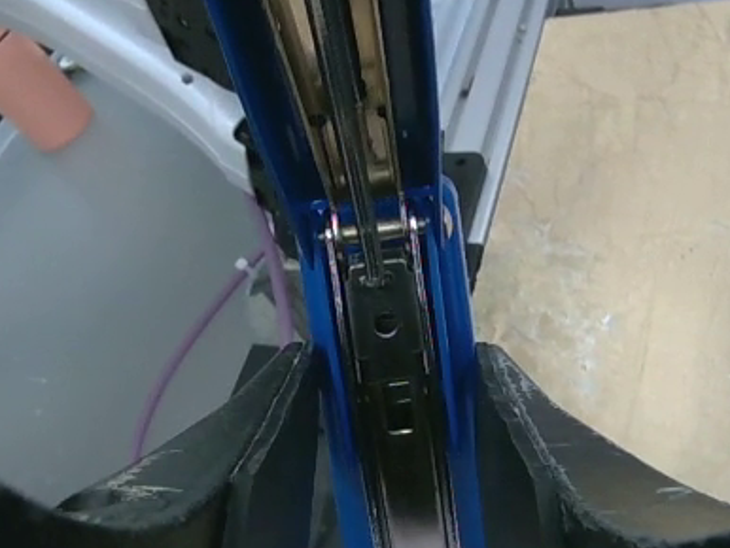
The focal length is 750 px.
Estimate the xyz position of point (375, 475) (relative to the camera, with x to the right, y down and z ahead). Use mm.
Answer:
(2, 35, 131)

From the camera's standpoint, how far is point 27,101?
2.142 ft

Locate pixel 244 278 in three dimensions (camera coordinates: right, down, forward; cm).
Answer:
(-7.9, 0.3, 49.6)

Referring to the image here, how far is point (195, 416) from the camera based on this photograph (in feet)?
1.465

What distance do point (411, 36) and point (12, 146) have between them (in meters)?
0.722

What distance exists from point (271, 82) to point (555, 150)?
15.33 inches

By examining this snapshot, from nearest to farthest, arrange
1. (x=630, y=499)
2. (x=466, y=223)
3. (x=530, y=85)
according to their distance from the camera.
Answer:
(x=630, y=499), (x=466, y=223), (x=530, y=85)

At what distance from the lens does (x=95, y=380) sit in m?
0.496

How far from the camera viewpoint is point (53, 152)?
27.27 inches

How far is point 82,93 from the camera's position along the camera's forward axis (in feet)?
2.404

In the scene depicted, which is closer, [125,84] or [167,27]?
[167,27]

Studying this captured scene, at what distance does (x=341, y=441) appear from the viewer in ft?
0.432

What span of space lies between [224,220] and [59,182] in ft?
0.674

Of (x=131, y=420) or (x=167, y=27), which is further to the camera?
(x=131, y=420)

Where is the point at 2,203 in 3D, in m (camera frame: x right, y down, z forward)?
(-0.322, -0.063, 0.675)

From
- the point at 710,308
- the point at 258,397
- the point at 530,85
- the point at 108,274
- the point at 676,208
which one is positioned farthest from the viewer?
the point at 108,274

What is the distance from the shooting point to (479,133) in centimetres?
50.0

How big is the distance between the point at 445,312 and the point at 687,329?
27.8 cm

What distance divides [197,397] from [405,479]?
0.344 metres

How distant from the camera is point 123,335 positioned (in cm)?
51.1

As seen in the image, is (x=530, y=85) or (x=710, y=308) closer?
(x=710, y=308)

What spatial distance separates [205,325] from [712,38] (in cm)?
38.1

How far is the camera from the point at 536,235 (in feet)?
1.426
